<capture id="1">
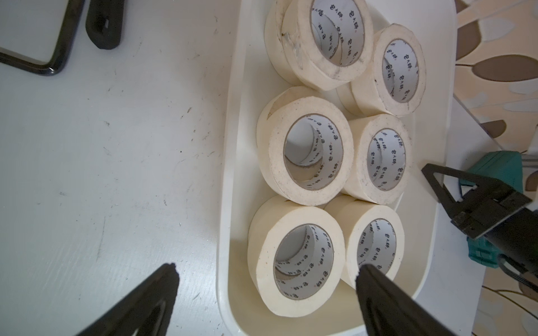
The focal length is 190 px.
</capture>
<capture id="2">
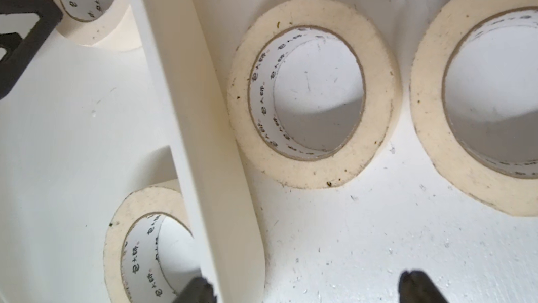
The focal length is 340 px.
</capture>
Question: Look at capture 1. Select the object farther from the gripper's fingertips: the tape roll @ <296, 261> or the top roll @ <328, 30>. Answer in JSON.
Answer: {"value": "top roll"}

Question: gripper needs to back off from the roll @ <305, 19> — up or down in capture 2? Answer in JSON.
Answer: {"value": "down"}

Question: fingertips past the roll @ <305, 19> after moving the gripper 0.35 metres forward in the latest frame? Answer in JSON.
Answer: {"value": true}

